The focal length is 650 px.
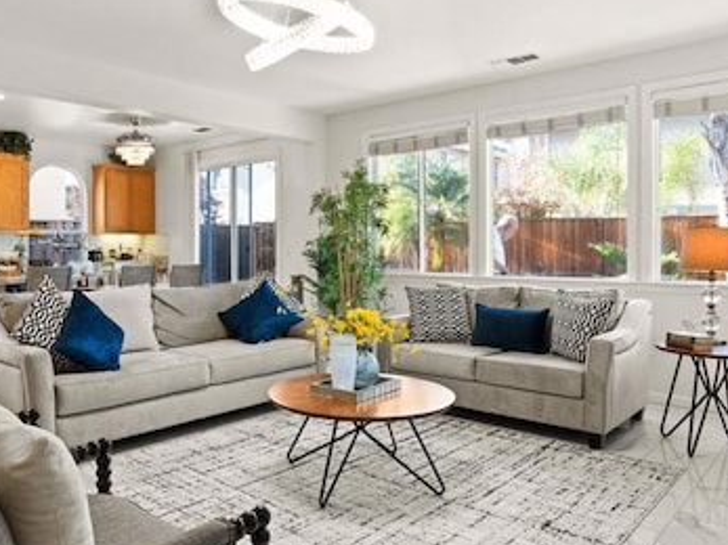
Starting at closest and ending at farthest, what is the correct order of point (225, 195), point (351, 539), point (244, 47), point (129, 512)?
1. point (129, 512)
2. point (351, 539)
3. point (244, 47)
4. point (225, 195)

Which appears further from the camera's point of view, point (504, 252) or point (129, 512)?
point (504, 252)

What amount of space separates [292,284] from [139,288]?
2.25m

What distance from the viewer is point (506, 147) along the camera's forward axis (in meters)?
6.13

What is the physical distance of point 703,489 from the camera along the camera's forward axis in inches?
137

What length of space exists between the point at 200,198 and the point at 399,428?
5.48m

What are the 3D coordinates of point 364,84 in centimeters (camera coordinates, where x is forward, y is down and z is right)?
(603, -175, -2)

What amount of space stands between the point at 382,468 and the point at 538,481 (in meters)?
0.79

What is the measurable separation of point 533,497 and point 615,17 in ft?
10.1

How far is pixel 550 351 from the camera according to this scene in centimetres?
463

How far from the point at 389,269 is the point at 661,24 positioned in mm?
3377

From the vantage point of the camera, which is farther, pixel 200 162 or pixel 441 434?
pixel 200 162

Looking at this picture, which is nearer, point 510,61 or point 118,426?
point 118,426

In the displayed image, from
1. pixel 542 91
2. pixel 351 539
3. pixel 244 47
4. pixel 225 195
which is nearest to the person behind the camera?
pixel 351 539

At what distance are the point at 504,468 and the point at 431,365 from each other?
46.5 inches

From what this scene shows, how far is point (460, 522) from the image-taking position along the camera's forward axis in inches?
116

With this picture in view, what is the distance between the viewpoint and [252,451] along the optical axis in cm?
378

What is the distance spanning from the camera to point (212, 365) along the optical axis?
4.26 meters

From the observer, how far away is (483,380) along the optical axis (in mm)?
4469

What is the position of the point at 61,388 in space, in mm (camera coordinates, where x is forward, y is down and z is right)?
(3457, 645, -1677)

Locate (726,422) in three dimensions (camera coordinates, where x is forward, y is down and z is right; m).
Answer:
(4.54, 0.96, 2.31)

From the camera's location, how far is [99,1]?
3.73 m

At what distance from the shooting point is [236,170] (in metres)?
8.36
